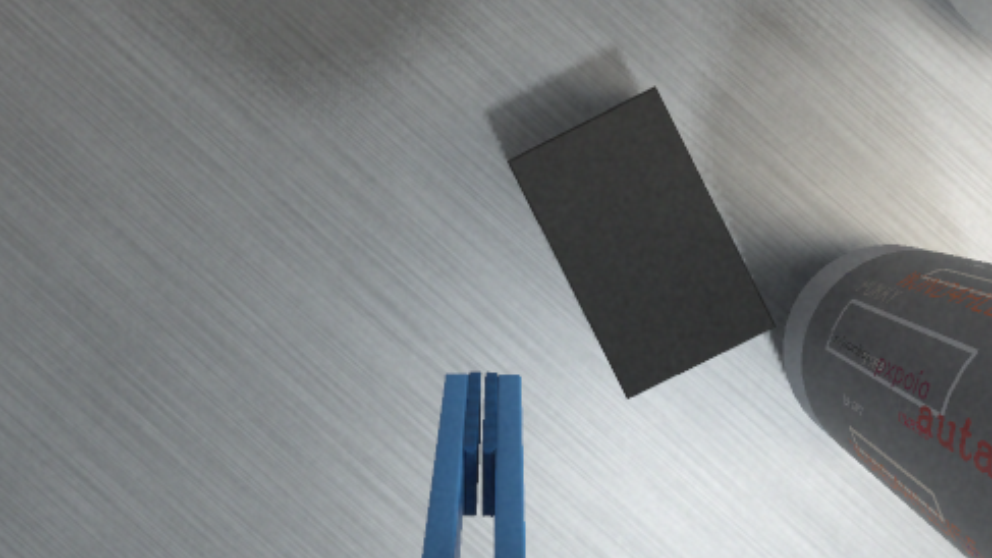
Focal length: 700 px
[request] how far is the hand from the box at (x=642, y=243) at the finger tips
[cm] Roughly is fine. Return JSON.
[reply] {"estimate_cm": 11}
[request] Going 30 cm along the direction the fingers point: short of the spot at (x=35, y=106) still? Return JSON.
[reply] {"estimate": false}
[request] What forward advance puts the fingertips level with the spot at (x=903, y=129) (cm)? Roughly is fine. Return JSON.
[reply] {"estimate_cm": 13}
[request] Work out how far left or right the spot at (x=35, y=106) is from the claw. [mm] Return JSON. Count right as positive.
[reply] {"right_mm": -153}
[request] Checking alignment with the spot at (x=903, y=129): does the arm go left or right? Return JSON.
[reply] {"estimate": "right"}
